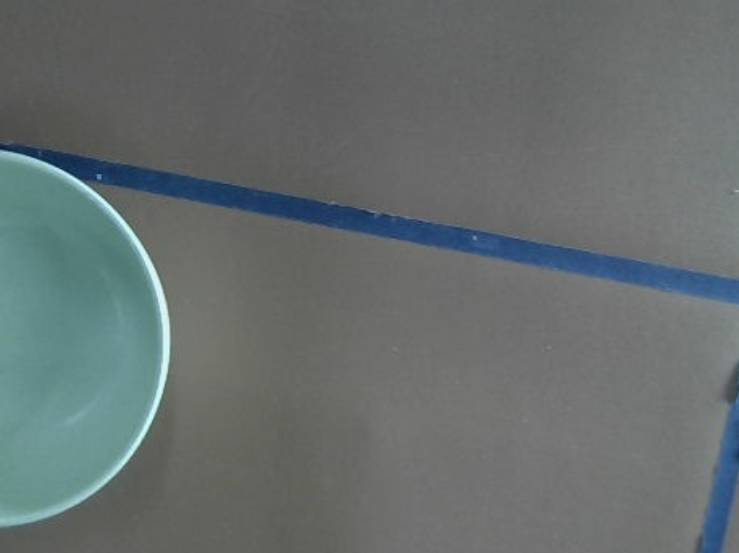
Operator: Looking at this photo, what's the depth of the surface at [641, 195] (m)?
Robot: about 0.318 m
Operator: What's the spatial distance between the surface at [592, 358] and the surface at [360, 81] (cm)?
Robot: about 15.3 cm
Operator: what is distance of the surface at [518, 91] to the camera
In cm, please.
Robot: about 31.8 cm
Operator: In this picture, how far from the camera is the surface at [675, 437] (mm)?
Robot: about 319 mm
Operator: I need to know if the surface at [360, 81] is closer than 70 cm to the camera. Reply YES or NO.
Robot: YES
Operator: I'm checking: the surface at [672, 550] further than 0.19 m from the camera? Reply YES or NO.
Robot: YES
